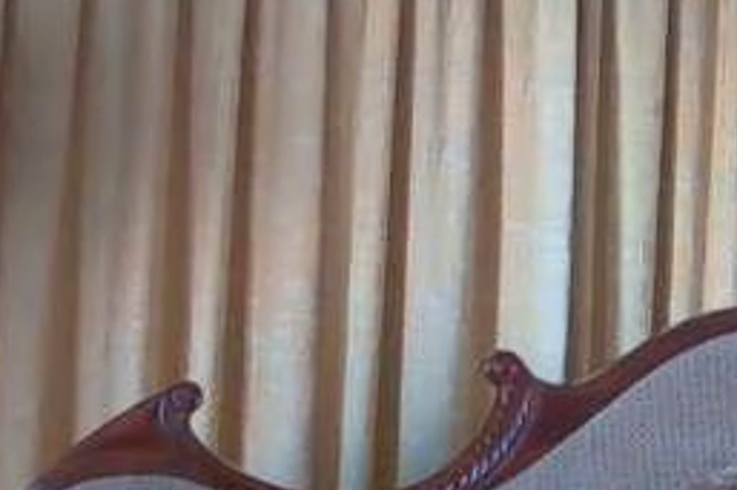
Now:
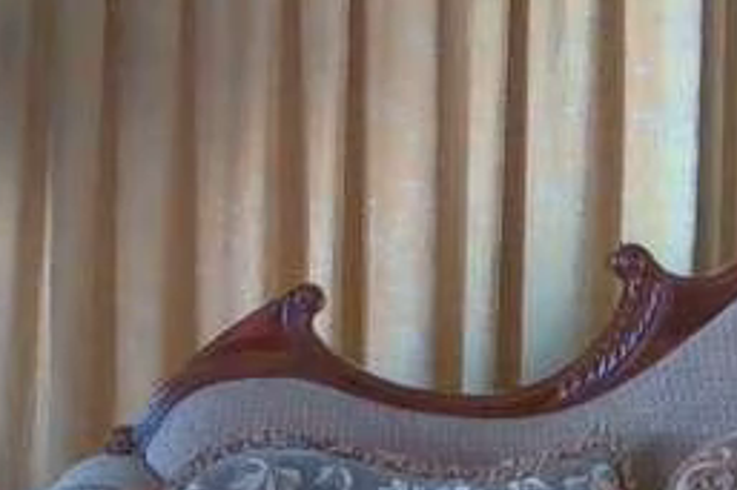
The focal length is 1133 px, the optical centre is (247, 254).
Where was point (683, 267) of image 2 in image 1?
[554, 376]
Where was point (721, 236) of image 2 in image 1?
[590, 347]
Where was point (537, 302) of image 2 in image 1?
[414, 406]
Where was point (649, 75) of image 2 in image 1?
[524, 188]
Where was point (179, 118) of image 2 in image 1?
[64, 210]
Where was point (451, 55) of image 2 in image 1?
[336, 160]
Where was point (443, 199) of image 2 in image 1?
[324, 300]
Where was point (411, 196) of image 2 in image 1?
[293, 296]
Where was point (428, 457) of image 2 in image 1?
out of view
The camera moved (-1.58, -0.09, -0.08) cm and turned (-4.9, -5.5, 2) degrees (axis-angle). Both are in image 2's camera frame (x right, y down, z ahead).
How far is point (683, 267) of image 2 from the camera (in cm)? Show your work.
Match in image 1: (554, 376)
Lens distortion: small
Without the rotation = (554, 376) rotated by (4.9, 5.5, -2) degrees = (675, 268)
Parallax in x = 675 - 683 = -8 px, too small to triangulate
Depth ≈ 234.8 cm
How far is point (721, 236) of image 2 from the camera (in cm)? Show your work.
Match in image 1: (590, 347)
Lens distortion: small
Without the rotation = (590, 347) rotated by (4.9, 5.5, -2) degrees = (713, 237)
Parallax in x = 713 - 721 = -8 px, too small to triangulate
Depth ≈ 244.2 cm
